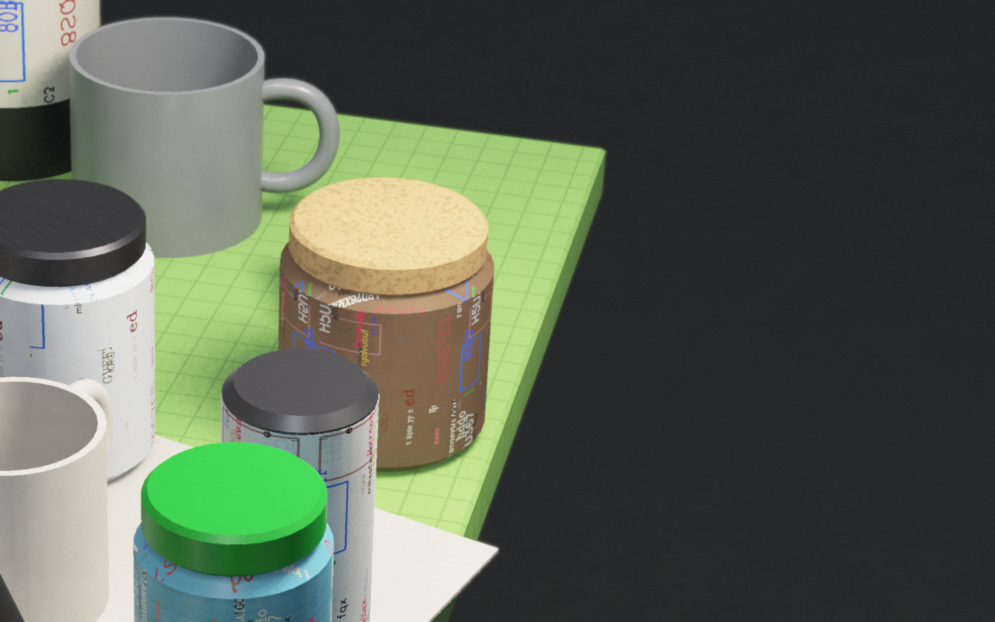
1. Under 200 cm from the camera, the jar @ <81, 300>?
Yes.
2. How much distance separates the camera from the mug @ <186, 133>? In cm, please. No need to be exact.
125 cm.
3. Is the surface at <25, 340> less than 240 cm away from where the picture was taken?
Yes.
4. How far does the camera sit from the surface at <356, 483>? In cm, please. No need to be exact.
91 cm.
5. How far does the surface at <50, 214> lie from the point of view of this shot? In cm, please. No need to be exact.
107 cm.
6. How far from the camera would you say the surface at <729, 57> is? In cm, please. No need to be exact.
372 cm.
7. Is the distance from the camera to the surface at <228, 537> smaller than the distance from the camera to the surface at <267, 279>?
Yes.
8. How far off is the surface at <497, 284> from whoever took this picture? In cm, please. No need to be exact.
127 cm.
